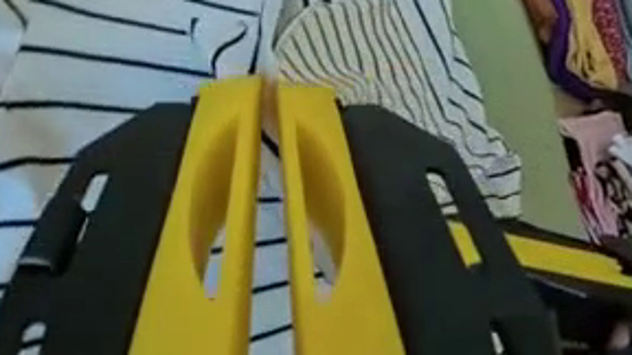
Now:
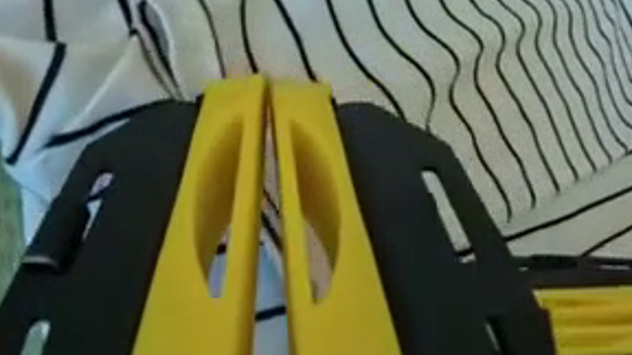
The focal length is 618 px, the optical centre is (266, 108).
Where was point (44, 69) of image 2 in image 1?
out of view
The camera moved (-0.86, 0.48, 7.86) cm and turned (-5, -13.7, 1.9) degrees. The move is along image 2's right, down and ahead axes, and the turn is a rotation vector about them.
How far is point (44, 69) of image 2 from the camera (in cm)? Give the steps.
Match in image 1: out of view, so can't triangulate
Depth by eye ≈ 19.0 cm
